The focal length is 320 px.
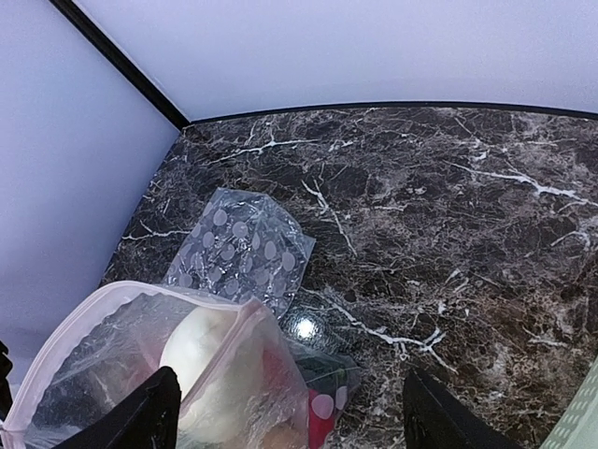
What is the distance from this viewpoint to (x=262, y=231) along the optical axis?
48.2 cm

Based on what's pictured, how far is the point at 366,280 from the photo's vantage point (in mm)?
392

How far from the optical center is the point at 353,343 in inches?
14.14

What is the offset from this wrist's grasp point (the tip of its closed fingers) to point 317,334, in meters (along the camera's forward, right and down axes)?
(0.293, 0.033, 0.085)

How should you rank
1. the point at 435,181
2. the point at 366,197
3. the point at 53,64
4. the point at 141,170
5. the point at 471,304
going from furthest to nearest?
the point at 141,170 > the point at 53,64 > the point at 366,197 > the point at 435,181 > the point at 471,304

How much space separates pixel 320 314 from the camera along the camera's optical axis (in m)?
0.40

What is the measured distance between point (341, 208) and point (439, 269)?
17.0 centimetres

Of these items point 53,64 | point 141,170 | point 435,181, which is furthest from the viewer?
point 141,170

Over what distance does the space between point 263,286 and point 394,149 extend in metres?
0.29

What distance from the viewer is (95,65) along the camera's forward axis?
635mm

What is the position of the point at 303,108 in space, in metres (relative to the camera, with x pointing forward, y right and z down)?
(0.646, 0.027, -0.247)

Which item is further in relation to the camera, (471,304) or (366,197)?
(366,197)

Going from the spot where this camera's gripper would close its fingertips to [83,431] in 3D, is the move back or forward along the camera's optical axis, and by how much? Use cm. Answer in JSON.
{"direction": "back", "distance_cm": 4.0}

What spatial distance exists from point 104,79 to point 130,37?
13.4cm

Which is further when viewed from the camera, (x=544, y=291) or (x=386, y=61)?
(x=386, y=61)

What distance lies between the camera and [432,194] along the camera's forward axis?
0.40 meters

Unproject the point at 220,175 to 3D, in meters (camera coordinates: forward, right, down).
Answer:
(0.637, -0.143, -0.101)

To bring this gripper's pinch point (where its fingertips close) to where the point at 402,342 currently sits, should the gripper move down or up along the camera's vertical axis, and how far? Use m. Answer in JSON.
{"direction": "down", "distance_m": 0.082}

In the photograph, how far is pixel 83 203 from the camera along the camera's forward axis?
2.188 ft

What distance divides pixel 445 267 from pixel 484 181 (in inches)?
5.30

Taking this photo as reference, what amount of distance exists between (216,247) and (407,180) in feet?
1.03

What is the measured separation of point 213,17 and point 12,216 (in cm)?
59.4

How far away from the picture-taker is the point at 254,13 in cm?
46.6

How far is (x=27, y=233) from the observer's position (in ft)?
1.81

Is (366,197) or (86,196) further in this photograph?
(86,196)

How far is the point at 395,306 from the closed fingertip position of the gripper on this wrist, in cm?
29.5

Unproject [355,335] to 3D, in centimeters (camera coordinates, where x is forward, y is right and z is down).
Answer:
(36.3, 7.8, 13.2)
